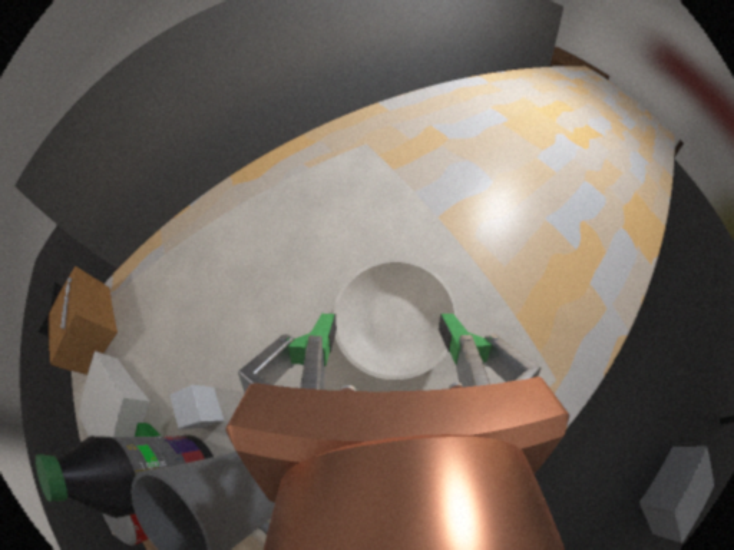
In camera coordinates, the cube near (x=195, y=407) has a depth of 6.5 inches.
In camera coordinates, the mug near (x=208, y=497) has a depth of 3.5 inches.
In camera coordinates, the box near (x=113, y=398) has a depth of 6.3 inches.
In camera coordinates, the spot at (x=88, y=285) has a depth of 8.7 inches.
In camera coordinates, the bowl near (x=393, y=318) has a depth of 8.5 inches.
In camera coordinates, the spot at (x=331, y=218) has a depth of 10.8 inches.
